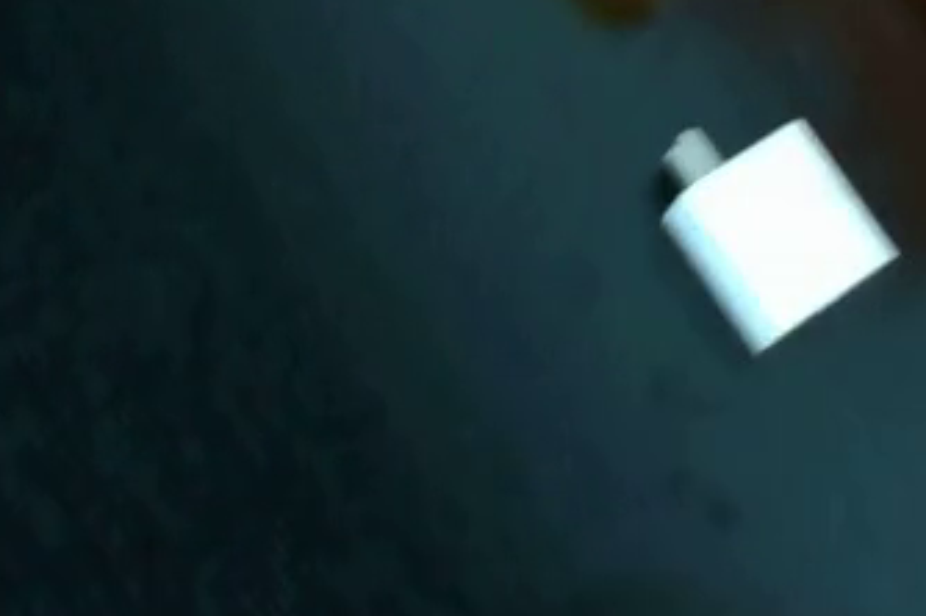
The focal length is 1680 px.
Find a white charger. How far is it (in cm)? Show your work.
Pixel: (774, 226)
Endpoints: (692, 264), (835, 164)
Size in pixels = √((835 - 692)² + (264 - 164)²) = 174 px
Actual size ≈ 5.3 cm
Depth = focal length · actual size / size in pixels = 1680 · 5.3 / 174 = 51.2 cm
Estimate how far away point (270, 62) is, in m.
0.495
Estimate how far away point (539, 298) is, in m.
0.500
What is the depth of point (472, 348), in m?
0.490
